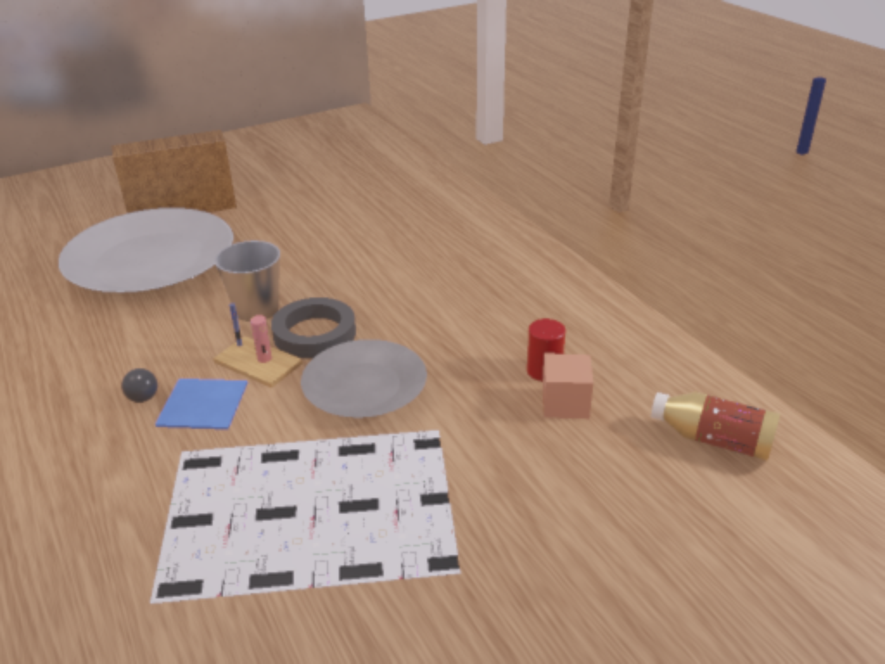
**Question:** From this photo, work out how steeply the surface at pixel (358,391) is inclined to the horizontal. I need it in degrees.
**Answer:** 0

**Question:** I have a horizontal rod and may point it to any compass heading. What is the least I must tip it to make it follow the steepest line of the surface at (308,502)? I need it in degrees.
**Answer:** 0

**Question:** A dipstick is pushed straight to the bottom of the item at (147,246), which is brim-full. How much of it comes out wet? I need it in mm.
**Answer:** 23

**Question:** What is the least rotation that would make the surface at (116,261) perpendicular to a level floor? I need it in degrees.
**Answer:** 90

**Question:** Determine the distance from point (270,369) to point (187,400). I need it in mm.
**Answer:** 109

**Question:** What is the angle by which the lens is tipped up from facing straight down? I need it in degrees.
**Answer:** 55

